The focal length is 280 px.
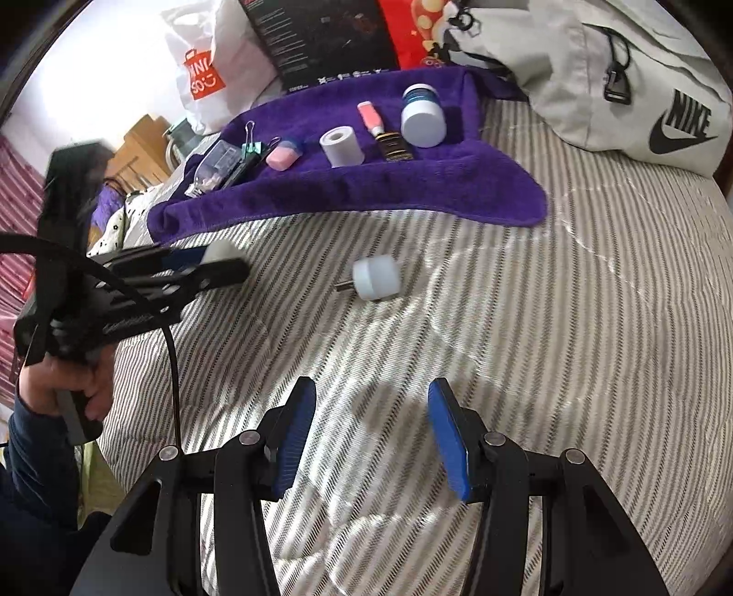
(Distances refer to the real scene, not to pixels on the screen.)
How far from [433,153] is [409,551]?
0.265 meters

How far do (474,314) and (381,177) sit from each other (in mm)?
99

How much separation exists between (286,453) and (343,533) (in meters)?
0.081

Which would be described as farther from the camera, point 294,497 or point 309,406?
point 294,497

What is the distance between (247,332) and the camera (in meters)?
0.179

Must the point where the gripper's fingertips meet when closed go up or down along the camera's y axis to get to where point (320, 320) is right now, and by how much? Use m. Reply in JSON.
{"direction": "up", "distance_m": 0.031}

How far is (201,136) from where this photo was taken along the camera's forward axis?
45.5 centimetres

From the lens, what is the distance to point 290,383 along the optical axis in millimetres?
153

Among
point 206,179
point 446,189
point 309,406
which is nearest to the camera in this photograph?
point 309,406

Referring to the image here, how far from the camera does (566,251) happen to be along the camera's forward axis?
0.461 ft

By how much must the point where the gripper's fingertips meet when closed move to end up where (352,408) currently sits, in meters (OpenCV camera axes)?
(-0.011, 0.013, 0.009)

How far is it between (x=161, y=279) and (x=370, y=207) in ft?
0.476

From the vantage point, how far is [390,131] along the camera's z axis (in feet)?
0.752

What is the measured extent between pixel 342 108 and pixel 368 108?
0.061 m

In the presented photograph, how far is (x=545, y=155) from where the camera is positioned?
177mm

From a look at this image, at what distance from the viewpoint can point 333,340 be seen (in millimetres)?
159

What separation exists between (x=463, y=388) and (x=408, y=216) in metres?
0.116

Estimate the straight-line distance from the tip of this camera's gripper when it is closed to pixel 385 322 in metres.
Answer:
0.040

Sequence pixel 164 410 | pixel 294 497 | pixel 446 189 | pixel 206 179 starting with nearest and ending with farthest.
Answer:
1. pixel 294 497
2. pixel 446 189
3. pixel 164 410
4. pixel 206 179

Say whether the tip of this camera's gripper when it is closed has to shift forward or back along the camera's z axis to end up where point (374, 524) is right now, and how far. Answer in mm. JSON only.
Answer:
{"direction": "back", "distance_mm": 20}

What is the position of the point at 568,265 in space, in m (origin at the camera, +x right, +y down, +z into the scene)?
(0.117, -0.028, 0.137)

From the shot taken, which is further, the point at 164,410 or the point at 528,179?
the point at 164,410

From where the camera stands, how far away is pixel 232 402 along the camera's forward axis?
0.158 meters

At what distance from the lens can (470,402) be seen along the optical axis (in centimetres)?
12.4

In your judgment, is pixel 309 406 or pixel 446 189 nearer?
pixel 309 406

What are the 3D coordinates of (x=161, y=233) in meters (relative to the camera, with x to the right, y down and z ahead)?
(-0.253, -0.095, 0.260)

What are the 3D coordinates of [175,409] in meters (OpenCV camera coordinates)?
(-0.150, 0.074, 0.167)
